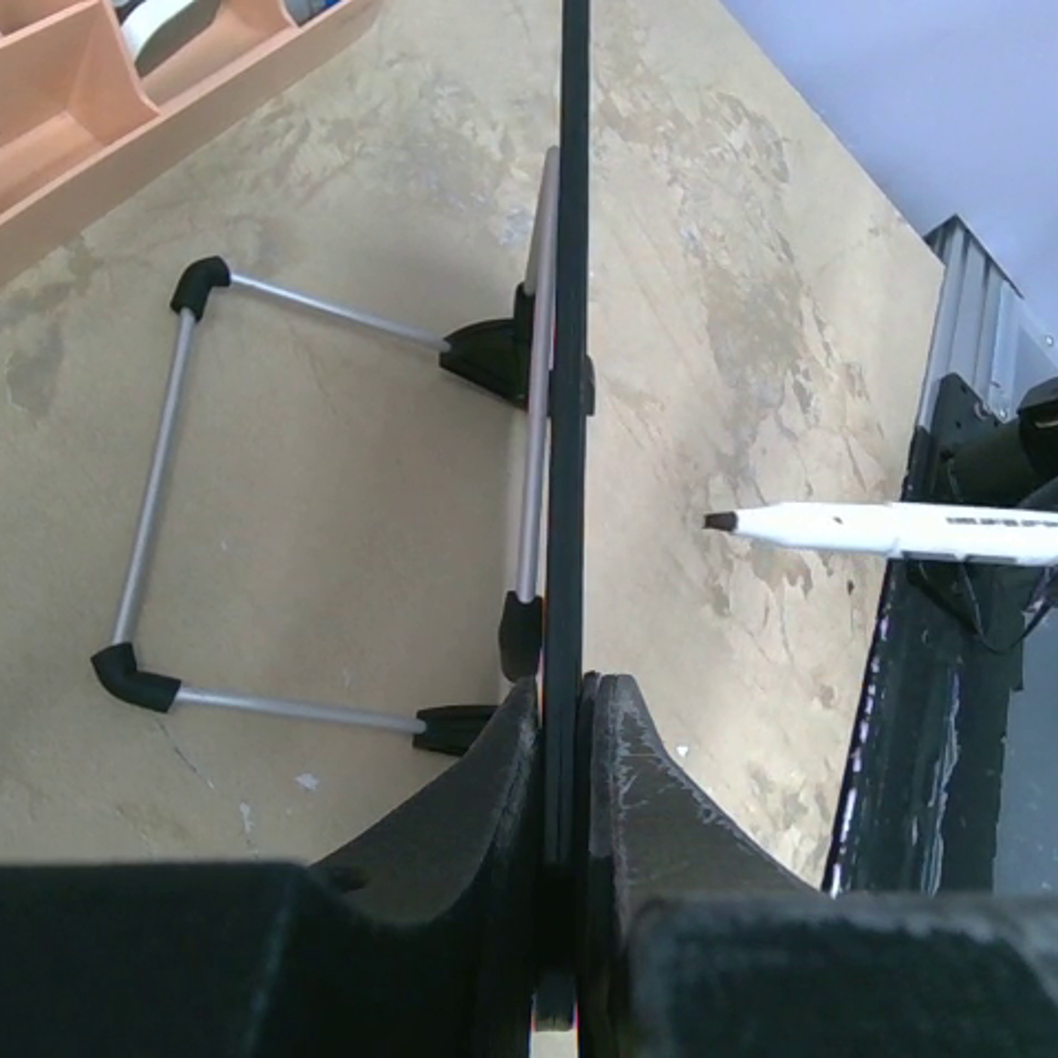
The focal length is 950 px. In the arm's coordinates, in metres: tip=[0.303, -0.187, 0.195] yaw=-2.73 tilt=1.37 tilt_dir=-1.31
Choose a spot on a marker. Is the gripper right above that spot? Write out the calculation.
Marker: at (902, 530)
Where the gripper would land: (230, 860)
Error right in the image ≈ 0.044 m
Error up in the image ≈ 0.031 m
Image right, in the arm's axes = (cos(yaw), sin(yaw)) = (cos(-2.73), sin(-2.73)) = (-0.916, -0.400)
Image up, in the arm's axes = (-sin(yaw), cos(yaw)) = (0.400, -0.916)
Move = error right * image right + error up * image up = 0.044 * (-0.916, -0.400) + 0.031 * (0.400, -0.916) = (-0.028, -0.046) m
Goal = tip + move = (0.303, -0.187) + (-0.028, -0.046) = (0.275, -0.233) m
Distance to move = sqrt((-0.028)^2 + (-0.046)^2) = 0.054 m
Lined up (within 0.02 m)? 0.054 >= 0.02, so no
